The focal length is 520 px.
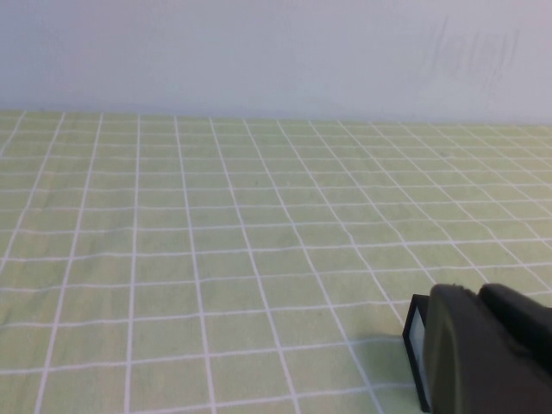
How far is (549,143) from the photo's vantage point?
2.475 feet

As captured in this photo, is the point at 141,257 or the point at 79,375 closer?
the point at 79,375

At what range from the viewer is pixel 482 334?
0.09 metres

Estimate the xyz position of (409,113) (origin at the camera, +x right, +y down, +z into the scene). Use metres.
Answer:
(0.215, -0.159, 0.824)

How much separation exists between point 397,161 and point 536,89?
12.98 inches

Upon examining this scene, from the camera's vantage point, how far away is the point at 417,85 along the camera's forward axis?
0.80m

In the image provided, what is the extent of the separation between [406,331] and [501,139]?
0.50 metres

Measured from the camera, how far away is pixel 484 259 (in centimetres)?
46.7

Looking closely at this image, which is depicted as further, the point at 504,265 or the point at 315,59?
the point at 315,59

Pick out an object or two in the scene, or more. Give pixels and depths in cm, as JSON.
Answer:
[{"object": "case", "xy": [416, 343], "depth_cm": 34.7}, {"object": "pale wall", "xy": [276, 53], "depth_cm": 74.7}]

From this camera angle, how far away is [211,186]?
58.6 centimetres

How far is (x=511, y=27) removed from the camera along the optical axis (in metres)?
0.78

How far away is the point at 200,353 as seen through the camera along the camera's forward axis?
0.35 m

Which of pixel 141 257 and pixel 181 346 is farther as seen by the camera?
pixel 141 257

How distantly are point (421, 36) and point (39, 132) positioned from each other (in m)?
0.56

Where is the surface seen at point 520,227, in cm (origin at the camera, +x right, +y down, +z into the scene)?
(24.5, 1.3, 52.0)

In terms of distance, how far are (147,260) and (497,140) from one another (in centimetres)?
55.2

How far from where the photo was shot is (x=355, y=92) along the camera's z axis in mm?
794
